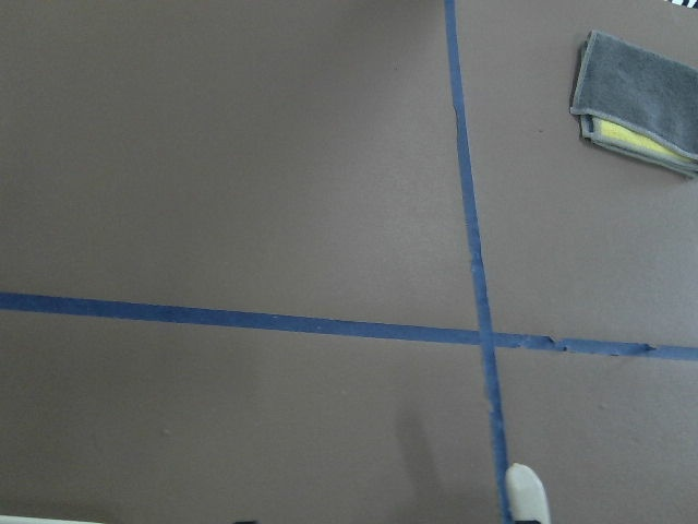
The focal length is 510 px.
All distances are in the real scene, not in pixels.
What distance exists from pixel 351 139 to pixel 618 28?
33.2 cm

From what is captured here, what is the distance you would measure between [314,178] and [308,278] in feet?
0.251

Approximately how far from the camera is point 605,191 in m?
0.416

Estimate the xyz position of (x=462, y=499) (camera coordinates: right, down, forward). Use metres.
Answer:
(0.066, 0.137, 0.296)

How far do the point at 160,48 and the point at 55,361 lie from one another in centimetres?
23.3

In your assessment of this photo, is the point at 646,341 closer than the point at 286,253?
No

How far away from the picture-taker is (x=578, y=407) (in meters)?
0.336

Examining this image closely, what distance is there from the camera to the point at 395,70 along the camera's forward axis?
41.6 cm

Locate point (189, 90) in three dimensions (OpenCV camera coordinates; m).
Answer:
(-0.115, -0.125, 0.362)

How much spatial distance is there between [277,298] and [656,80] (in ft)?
1.355

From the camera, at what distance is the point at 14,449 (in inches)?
10.06

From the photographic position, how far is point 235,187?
341 mm

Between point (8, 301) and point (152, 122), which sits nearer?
point (8, 301)

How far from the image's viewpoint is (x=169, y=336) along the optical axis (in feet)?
0.965

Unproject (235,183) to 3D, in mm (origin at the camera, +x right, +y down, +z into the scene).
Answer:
(-77, -55, 342)

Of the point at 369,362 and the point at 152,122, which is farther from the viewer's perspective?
the point at 152,122

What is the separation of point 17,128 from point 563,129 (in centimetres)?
41.1

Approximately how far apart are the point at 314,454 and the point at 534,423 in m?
0.143

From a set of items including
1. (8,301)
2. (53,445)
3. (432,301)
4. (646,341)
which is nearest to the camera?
(53,445)

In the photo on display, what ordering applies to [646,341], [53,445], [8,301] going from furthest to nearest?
[646,341]
[8,301]
[53,445]

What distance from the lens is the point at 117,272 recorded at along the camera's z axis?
0.989ft

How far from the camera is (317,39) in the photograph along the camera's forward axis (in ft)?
1.343

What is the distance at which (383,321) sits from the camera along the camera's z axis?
328 mm
